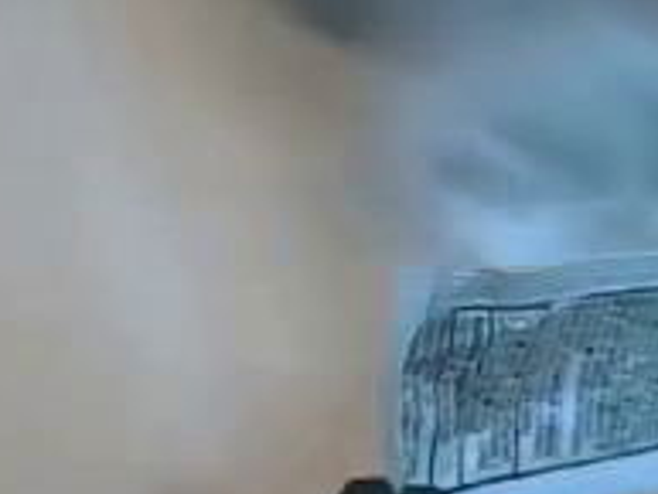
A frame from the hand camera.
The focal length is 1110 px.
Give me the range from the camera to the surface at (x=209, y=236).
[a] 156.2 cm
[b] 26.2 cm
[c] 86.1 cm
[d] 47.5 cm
[b]
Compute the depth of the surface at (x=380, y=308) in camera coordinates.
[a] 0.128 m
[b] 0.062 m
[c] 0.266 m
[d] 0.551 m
[c]
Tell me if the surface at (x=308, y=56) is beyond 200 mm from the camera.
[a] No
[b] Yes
[b]
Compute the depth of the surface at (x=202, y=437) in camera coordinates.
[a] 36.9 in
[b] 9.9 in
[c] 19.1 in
[b]
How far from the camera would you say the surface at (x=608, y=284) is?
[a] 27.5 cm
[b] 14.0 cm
[a]
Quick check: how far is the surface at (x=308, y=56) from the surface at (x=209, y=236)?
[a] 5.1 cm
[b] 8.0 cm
[a]
